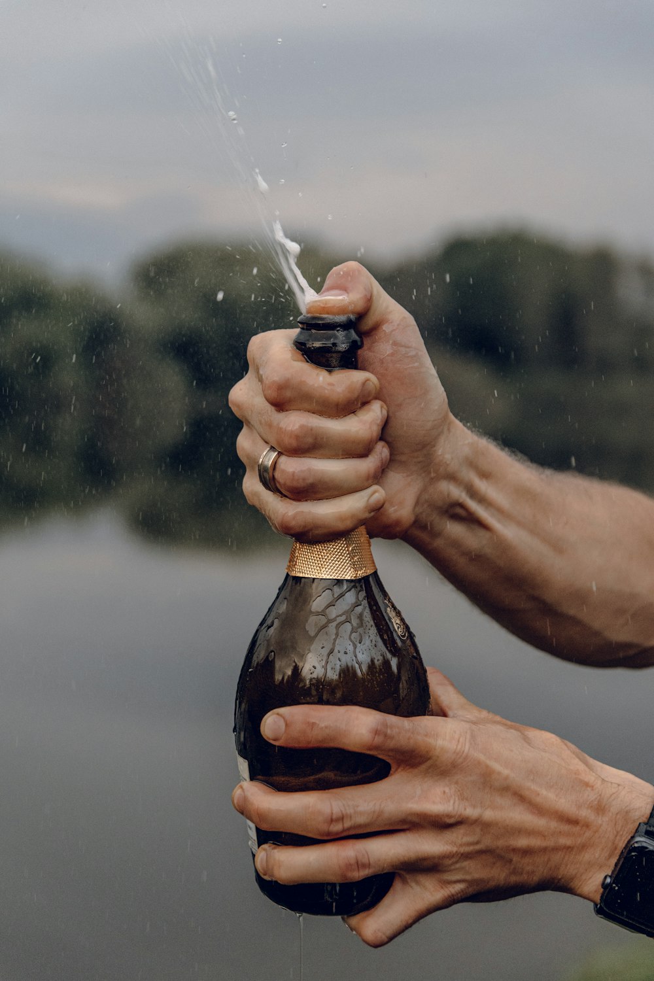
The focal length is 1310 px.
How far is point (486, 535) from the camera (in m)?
0.917
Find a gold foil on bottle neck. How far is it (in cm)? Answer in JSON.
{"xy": [333, 557], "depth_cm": 65.6}
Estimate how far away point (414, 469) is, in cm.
85.3
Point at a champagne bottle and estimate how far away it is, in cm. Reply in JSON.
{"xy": [327, 664], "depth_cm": 64.5}
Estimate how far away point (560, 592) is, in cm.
95.6
